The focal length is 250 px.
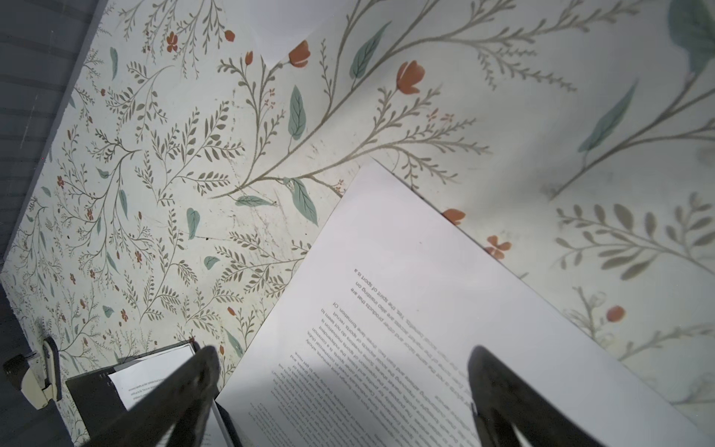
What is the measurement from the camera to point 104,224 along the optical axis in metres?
0.314

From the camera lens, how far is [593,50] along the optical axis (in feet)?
0.340

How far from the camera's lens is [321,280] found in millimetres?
185

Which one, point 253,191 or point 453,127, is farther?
point 253,191

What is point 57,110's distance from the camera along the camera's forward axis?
0.349m

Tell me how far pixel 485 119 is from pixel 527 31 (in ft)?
0.119

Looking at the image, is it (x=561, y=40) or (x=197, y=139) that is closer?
(x=561, y=40)

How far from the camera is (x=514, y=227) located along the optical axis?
127 millimetres

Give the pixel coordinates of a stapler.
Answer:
(38,371)

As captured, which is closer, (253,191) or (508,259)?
(508,259)

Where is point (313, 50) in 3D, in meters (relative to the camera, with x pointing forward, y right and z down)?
(0.156, -0.020, -0.097)

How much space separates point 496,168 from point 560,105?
34mm

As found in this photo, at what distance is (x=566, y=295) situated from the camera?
0.123 m

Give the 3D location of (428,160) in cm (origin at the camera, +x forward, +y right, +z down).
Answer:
(13.9, 4.6, -3.0)

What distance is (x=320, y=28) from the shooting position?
151 millimetres

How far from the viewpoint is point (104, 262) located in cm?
33.4

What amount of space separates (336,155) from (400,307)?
0.101 meters

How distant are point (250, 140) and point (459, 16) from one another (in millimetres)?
149
